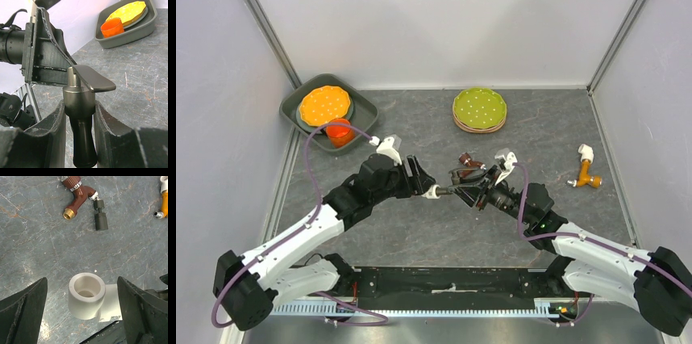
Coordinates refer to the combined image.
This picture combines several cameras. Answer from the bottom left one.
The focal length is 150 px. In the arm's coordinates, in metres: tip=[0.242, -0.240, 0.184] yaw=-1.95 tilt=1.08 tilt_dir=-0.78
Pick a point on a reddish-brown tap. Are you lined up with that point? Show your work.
Reddish-brown tap: pixel (75, 192)
Spot straight below the gripper: (76, 280)
Gap right in the image: about 0.088 m
Gap up in the image: about 0.180 m
Image right, in the arm's axes = (cos(yaw), sin(yaw)) = (cos(-1.95), sin(-1.95)) = (-0.370, -0.929)
Image up, in the arm's axes = (-sin(yaw), cos(yaw)) = (0.929, -0.370)
Move = gap right * image right + gap up * image up = 0.088 * (-0.370, -0.929) + 0.180 * (0.929, -0.370) = (0.135, -0.148) m
New position = tip + move = (0.242, -0.240) + (0.135, -0.148) = (0.377, -0.388) m
Distance to move = sqrt(0.135^2 + (-0.148)^2) = 0.200 m
Lined up (within 0.02 m)? 0.200 >= 0.02, so no
